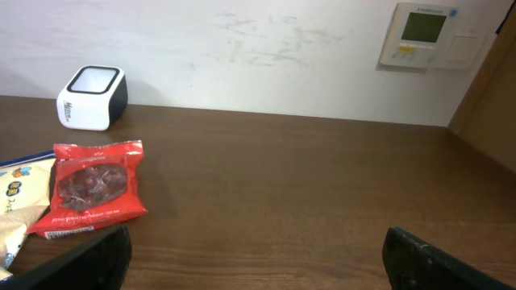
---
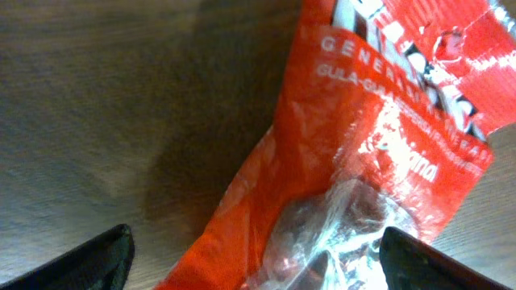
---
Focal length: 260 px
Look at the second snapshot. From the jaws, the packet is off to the right as seen in the photo.
